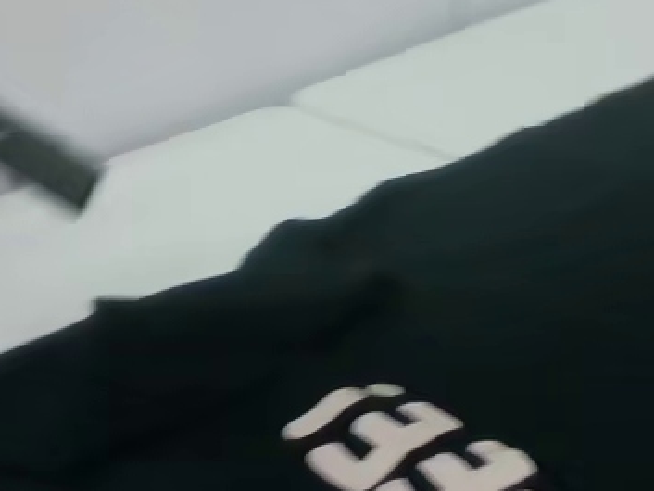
Input: Camera distance of the letters at [464, 486]?
Output: 15.3 inches
Input: please estimate depth for the surface at [512, 360]
Output: 18.1 inches
Input: Which is the far one, the surface at [512, 78] or the surface at [614, 154]?
Output: The surface at [512, 78]
Input: Depth estimate for the surface at [325, 251], please.
Output: 23.1 inches
